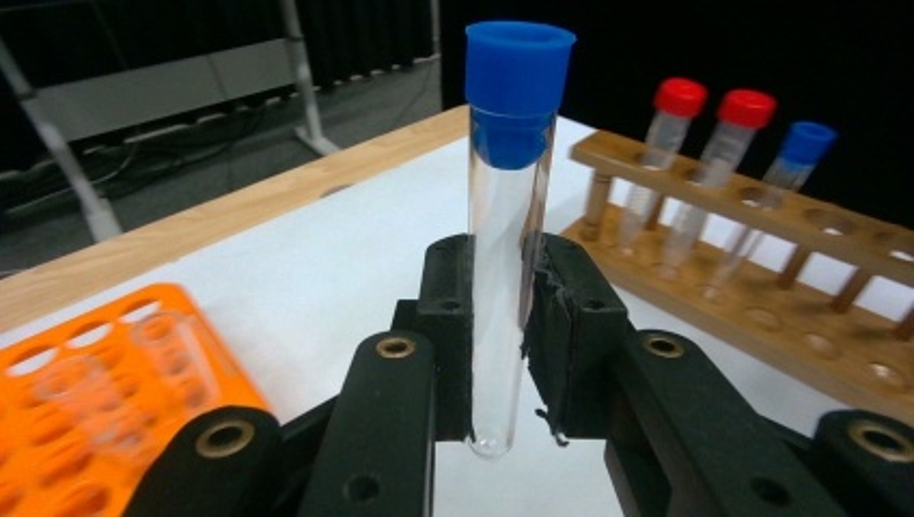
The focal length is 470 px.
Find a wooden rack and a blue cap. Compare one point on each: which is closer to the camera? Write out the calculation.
Wooden rack: pixel (800, 328), depth ~ 26.6 cm
Blue cap: pixel (811, 136), depth ~ 20.9 cm
Depths: 20.9 < 26.6
Closer to the camera: blue cap
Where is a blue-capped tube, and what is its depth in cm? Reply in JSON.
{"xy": [518, 50], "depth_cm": 5.5}
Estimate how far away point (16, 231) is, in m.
1.404
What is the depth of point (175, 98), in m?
1.477
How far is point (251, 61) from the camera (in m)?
1.572
